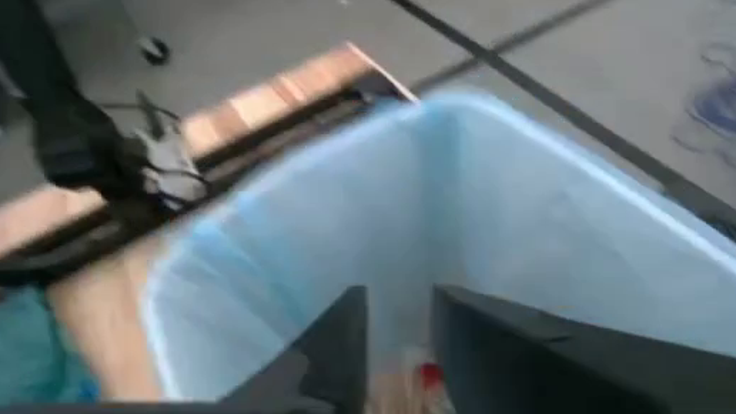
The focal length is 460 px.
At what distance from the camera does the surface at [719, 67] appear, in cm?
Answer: 174.2 cm.
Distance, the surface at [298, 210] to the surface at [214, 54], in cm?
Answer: 228.6 cm.
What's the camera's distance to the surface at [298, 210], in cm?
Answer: 20.5 cm.
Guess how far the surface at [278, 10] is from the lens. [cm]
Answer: 243.1 cm.
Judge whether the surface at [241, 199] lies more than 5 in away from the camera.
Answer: Yes.
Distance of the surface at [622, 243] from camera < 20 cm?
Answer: Yes.
